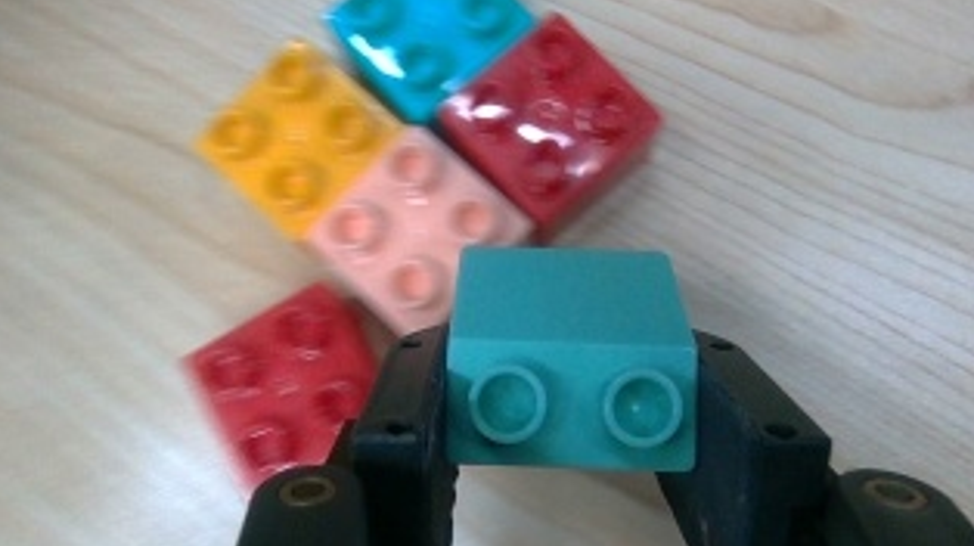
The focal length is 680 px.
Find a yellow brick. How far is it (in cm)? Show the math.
Pixel: (302, 128)
Edge pixels: (243, 194), (348, 80)
Span in the image = sqrt((348 - 243)**2 + (194 - 80)**2) = 155 px
Real span ~ 3.1 cm
Distance from the camera = focal length * real span / span in the image = 680 * 3.1 / 155 = 13.6 cm
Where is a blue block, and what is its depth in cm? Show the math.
Pixel: (572, 361)
Edge pixels: (447, 354), (695, 362)
Span in the image = sqrt((695 - 447)**2 + (362 - 354)**2) = 248 px
Real span ~ 3.2 cm
Distance from the camera = focal length * real span / span in the image = 680 * 3.2 / 248 = 8.8 cm
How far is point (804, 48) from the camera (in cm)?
14.7
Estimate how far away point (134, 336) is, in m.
0.152
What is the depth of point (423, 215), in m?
0.129
